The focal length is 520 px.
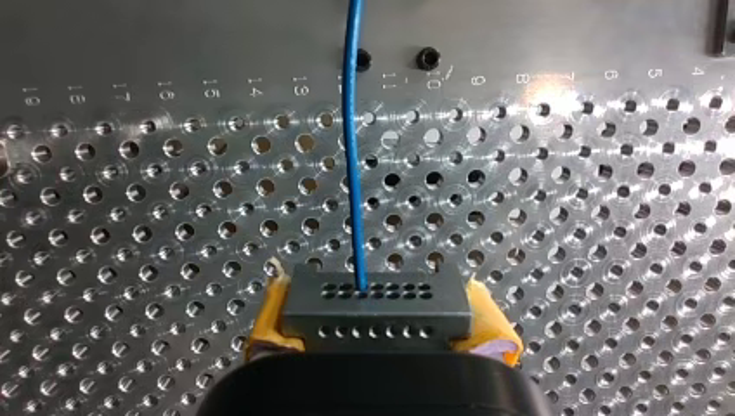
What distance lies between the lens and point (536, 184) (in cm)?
24.9

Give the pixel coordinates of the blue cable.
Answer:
(352, 174)

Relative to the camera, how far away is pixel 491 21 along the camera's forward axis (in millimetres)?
230

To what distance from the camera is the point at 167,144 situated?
0.241 meters

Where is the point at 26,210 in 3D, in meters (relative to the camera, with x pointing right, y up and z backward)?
(-0.161, 0.006, -0.246)

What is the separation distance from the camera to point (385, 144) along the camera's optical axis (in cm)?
24.6

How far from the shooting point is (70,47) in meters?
0.228

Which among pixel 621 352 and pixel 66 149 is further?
pixel 621 352

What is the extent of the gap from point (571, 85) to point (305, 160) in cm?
12.6

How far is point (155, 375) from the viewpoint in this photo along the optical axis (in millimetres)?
270

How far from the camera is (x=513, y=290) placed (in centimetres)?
26.9

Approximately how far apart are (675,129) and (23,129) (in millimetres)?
299

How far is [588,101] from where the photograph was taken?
24.0cm

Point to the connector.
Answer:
(377,300)

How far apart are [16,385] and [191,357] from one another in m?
0.093

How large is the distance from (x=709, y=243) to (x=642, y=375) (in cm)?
7.8

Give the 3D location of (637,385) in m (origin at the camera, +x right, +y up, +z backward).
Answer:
(0.142, -0.087, -0.279)

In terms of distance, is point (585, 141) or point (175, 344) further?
point (175, 344)
